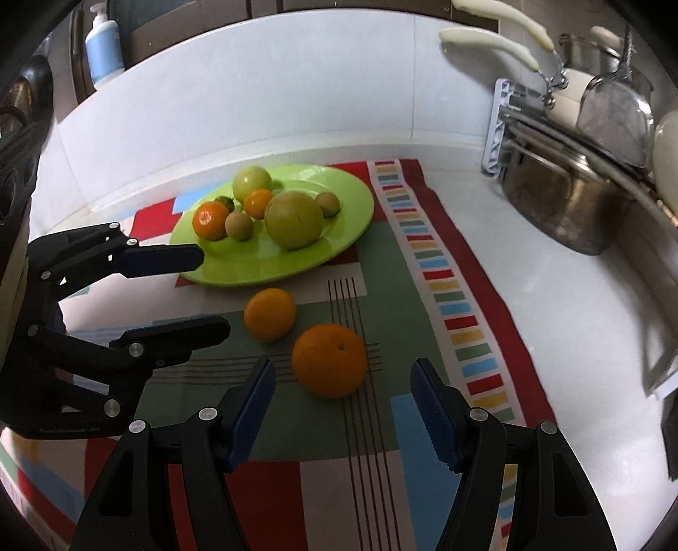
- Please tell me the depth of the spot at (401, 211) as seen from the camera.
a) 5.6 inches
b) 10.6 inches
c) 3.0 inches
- b
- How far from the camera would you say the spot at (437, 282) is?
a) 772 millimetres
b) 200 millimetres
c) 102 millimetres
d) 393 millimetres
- b
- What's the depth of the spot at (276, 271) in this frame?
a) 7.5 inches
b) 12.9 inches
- a
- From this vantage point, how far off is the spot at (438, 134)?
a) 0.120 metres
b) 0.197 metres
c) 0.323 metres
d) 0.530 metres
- c
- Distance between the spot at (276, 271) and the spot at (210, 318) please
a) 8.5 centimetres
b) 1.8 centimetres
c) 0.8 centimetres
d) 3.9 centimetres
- a
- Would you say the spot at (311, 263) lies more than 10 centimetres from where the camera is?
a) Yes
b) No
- a
